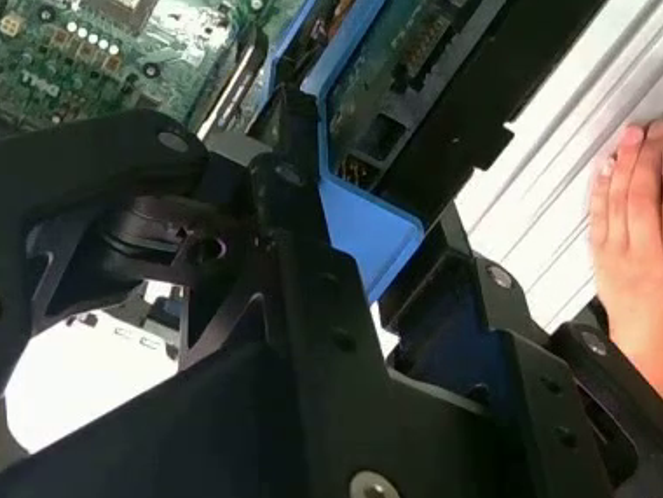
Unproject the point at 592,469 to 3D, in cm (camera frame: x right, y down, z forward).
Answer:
(3.2, 2.7, 8.8)

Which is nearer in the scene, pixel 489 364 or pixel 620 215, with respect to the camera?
pixel 489 364

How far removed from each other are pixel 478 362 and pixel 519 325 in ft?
0.044

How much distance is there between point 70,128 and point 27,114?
1.369ft

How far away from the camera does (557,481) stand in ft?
0.272

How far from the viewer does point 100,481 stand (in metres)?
0.065

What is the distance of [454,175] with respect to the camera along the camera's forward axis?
132 millimetres

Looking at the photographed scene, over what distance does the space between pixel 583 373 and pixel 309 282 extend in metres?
0.057

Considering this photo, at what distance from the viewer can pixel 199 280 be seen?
4.45 inches

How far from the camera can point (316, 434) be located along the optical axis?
0.233ft

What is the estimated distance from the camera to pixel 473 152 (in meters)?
0.130

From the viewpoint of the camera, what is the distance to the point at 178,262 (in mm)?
111

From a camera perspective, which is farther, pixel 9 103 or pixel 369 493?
pixel 9 103

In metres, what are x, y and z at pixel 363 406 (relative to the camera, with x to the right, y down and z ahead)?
(0.003, 0.017, 0.078)

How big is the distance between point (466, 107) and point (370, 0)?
0.037m

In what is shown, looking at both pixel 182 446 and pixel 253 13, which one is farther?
pixel 253 13

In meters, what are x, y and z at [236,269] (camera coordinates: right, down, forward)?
(-0.016, 0.003, 0.113)

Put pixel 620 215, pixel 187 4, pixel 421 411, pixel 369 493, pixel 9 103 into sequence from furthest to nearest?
1. pixel 620 215
2. pixel 9 103
3. pixel 187 4
4. pixel 421 411
5. pixel 369 493

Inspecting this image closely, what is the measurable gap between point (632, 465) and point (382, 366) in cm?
5.2

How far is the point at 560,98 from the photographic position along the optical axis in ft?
1.678

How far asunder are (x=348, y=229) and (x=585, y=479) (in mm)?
60

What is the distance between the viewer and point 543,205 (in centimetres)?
56.2

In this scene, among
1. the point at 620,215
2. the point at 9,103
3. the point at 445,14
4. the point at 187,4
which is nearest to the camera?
the point at 445,14
